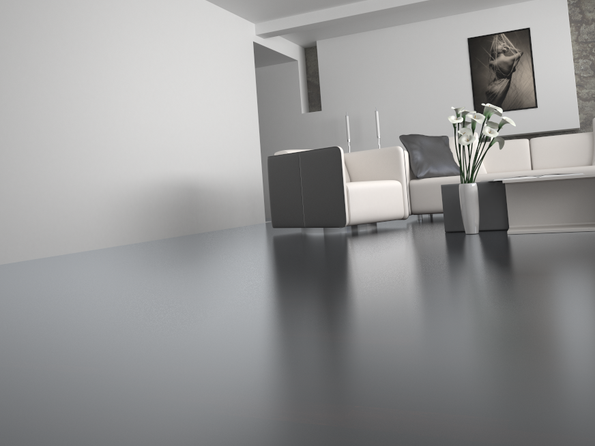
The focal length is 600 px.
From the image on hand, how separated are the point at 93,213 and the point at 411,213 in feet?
9.21

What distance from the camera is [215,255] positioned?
351cm

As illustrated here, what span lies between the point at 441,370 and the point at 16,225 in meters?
3.65

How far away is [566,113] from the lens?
23.7 ft

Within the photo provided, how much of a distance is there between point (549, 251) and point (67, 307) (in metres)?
1.93

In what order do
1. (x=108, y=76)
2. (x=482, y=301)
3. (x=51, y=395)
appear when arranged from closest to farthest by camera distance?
(x=51, y=395), (x=482, y=301), (x=108, y=76)

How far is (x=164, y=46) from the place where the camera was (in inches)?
220

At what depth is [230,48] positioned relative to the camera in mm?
6772

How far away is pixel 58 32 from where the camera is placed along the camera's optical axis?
4368 millimetres

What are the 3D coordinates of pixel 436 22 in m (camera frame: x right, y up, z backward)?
(1.83, 2.64, -7.74)

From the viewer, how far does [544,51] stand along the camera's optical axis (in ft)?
23.8

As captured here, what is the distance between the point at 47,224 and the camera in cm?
426

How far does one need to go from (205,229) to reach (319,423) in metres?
5.37

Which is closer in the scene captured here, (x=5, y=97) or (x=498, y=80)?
(x=5, y=97)

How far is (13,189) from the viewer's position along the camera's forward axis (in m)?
3.99

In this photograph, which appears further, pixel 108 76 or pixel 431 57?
pixel 431 57

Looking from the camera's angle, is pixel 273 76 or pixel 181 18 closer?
pixel 181 18

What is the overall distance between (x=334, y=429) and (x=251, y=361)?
39cm

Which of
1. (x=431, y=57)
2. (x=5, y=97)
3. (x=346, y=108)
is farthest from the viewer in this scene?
(x=346, y=108)

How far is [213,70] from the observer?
640 centimetres

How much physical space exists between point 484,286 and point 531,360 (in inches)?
31.6

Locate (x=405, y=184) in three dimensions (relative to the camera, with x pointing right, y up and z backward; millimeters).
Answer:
(888, 320, -4962)

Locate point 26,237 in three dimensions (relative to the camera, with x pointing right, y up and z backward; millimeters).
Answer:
(-1854, -100, -4095)
